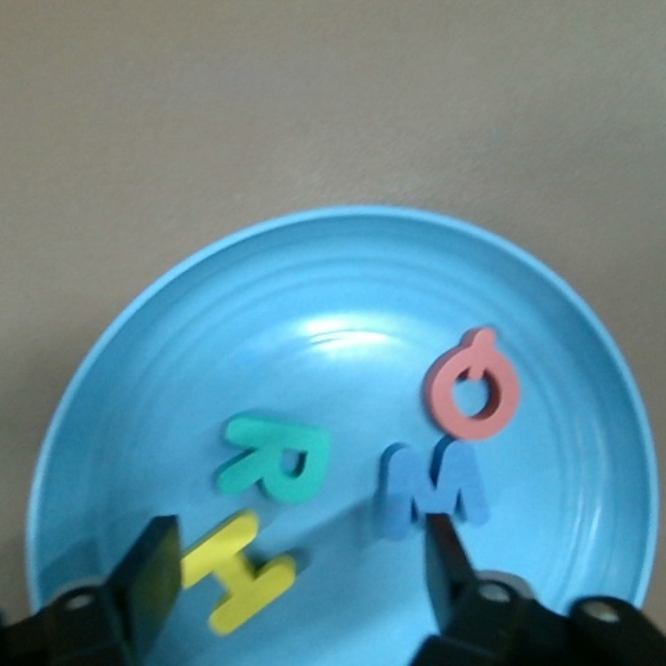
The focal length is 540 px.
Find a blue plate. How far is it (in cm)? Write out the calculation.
Position in the image: (314, 318)
Edge pixels: (47, 436), (650, 436)
Size in pixels = 650 - 47 = 603 px
Physical size: about 18.7 cm
Depth = focal length * physical size / size in pixels = 540 * 18.7 / 603 = 16.7 cm
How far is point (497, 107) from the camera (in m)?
0.196
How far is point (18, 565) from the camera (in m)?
0.173
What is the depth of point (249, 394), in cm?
17.9
